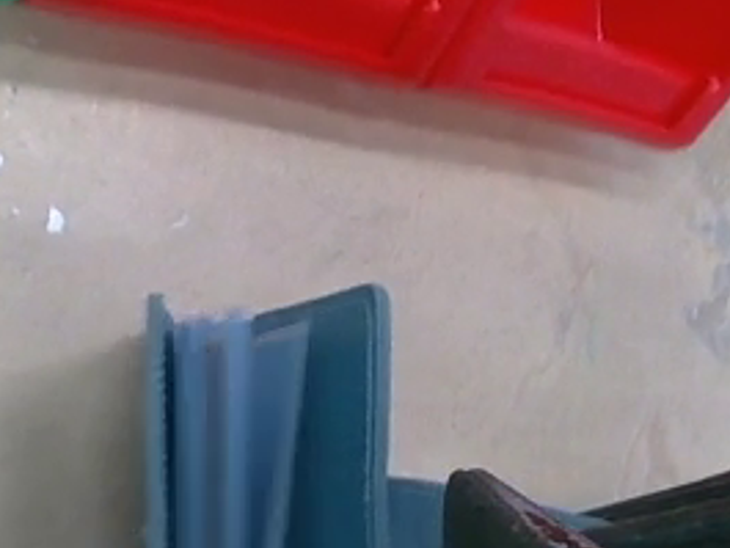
Compared with pixel 202,464, pixel 411,53 is farther from the lens by 66 millimeters.
From the lens, pixel 571,53 is about 338 millimeters away.
Of pixel 177,475 and pixel 684,125, the one sitting further away is pixel 684,125.
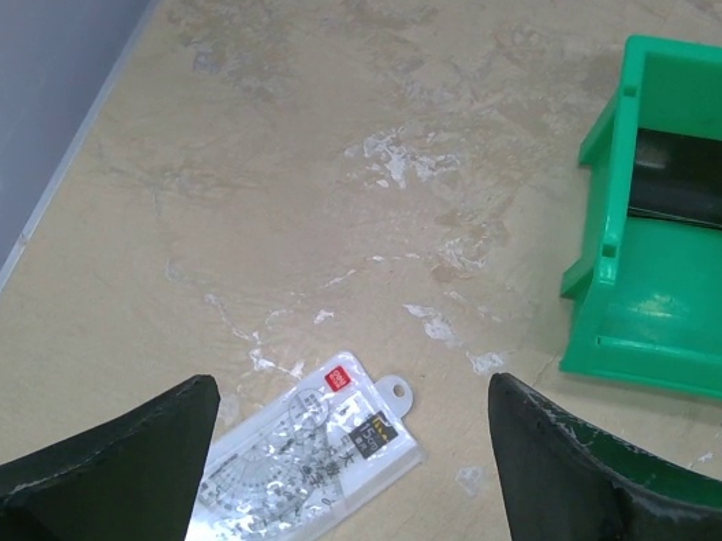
Compared with pixel 203,421, pixel 215,536 is farther from the lens by 175 millimeters.
From the lens, pixel 431,254 is about 347 millimeters away.
Of pixel 45,185 and pixel 10,405, the one sitting further away is pixel 45,185.
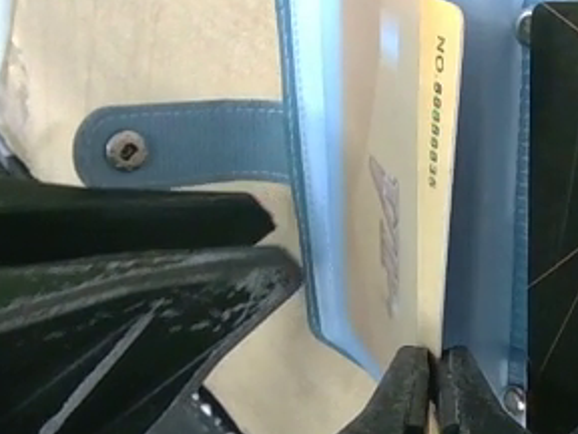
Compared with pixel 512,232, pixel 29,151 is farther from the lens by 301 millimeters.
From the lens, pixel 121,83 is about 303 millimeters away.
Of pixel 378,328 and pixel 265,226, the one sitting further away is pixel 265,226.
